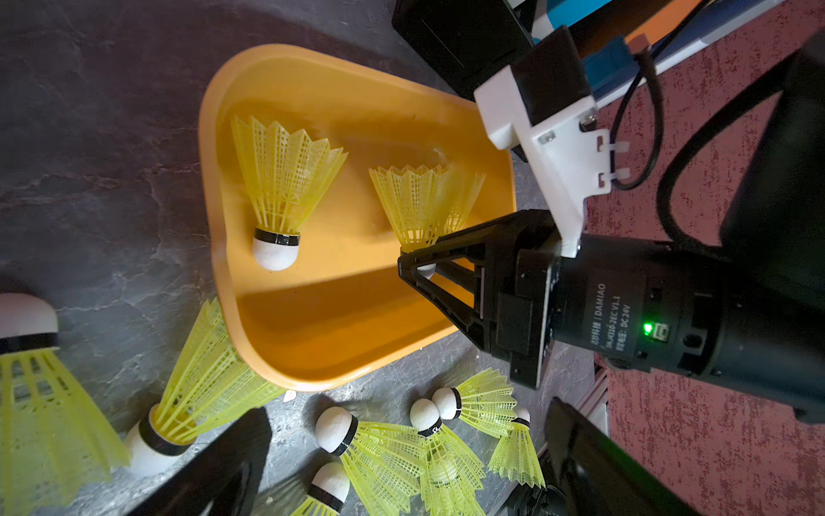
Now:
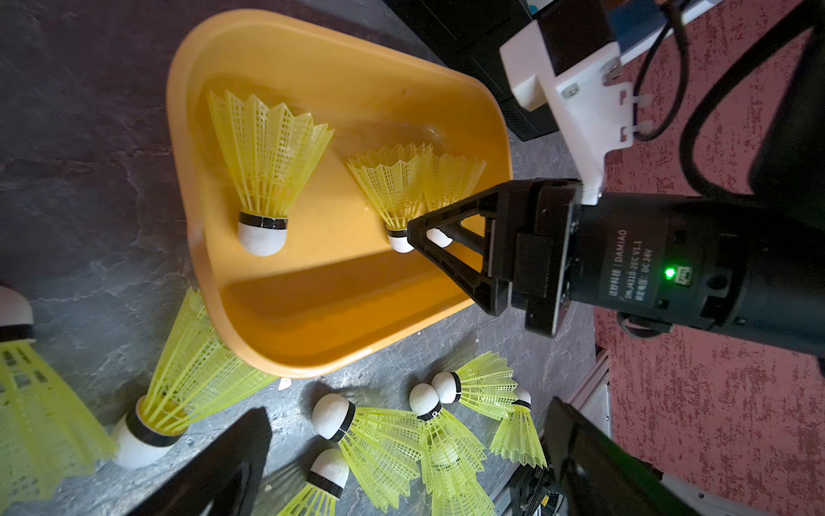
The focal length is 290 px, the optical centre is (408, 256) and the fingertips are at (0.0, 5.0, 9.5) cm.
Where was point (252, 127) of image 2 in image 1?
[273, 150]
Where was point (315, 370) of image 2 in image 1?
[321, 384]
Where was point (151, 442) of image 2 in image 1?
[162, 450]
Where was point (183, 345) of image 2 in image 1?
[199, 357]
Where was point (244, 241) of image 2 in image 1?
[258, 256]
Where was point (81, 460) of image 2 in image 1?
[99, 467]
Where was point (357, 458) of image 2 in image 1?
[358, 472]
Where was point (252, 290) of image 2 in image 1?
[263, 303]
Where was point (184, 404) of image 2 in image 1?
[197, 414]
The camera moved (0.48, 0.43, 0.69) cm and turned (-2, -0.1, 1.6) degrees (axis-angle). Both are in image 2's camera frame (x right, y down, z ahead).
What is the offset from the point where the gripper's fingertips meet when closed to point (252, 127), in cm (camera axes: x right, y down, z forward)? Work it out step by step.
In image 1: (273, 150)
Lens distortion: small
With the camera's turn undone = (273, 150) rotated by (2, 0.1, -1.6) degrees = (269, 142)
Shift in x = 269 − 252 = 17 px
Pixels from centre = 269 − 408 = -139 px
Depth = (focal length × move right − pixels from centre × move ahead) / shift = (290 × 0.48 − (-139) × 0.69) / 17 = (139.2 − (-95.91)) / 17 = 235.11 / 17 = 13.8 cm
Right of the camera ≈ -7.4 cm
Down from the camera ≈ -5.7 cm
Offset = (right, down, depth) − fingertips = (-7.4, -5.7, 13.8) − (0.0, 5.0, 9.5) = (-7.4, -10.7, 4.3) cm
Between the fingers? no
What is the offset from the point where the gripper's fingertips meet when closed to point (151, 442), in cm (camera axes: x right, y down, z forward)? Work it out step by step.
In image 1: (162, 450)
Lens distortion: small
With the camera's turn undone = (162, 450) rotated by (2, 0.1, -1.6) degrees = (174, 442)
Shift in x = 174 − 151 = 23 px
Pixels from centre = 174 − 408 = -234 px
Depth = (focal length × move right − pixels from centre × move ahead) / shift = (290 × 0.48 − (-234) × 0.69) / 23 = (139.2 − (-161.46)) / 23 = 300.66 / 23 = 13.1 cm
Right of the camera ≈ -11.7 cm
Down from the camera ≈ 7.9 cm
Offset = (right, down, depth) − fingertips = (-11.7, 7.9, 13.1) − (0.0, 5.0, 9.5) = (-11.7, 2.9, 3.6) cm
Between the fingers? no
